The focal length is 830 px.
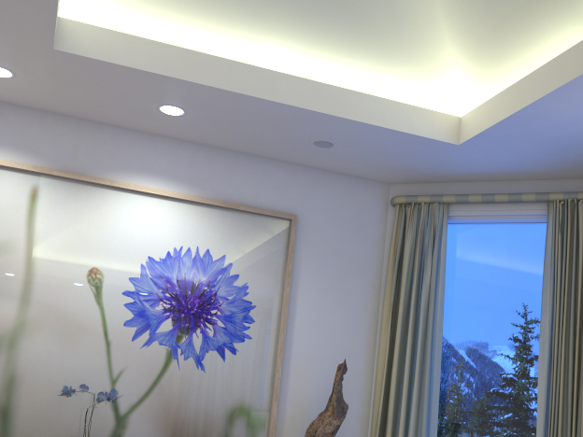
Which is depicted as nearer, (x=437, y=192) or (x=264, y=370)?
(x=264, y=370)

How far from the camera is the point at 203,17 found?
13.0 ft

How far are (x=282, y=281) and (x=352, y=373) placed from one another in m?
0.67

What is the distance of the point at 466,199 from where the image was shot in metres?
4.74

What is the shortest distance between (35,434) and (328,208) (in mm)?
2040

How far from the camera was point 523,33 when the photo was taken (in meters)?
3.77

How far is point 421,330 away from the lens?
464 cm

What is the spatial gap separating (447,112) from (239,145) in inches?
45.1

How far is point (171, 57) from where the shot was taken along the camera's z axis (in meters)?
3.90

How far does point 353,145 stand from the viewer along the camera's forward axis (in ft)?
14.7

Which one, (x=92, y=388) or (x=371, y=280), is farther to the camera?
(x=371, y=280)

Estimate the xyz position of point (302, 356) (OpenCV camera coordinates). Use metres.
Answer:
(0.06, 0.78, 4.66)

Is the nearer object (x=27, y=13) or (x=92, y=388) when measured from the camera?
(x=27, y=13)

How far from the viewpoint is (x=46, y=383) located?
421 cm

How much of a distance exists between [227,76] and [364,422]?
210 centimetres

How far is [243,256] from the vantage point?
467cm

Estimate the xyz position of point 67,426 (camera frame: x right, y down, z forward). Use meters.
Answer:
(-1.14, 1.06, 4.20)

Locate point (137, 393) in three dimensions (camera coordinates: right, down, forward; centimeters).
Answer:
(-81, 92, 433)

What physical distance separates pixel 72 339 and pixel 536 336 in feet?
8.22

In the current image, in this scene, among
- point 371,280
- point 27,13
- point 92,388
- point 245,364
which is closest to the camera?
point 27,13

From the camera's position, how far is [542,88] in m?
3.62

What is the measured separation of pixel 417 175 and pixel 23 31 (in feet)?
7.44

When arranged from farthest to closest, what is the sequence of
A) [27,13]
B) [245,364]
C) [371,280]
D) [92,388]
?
[371,280] > [245,364] > [92,388] > [27,13]
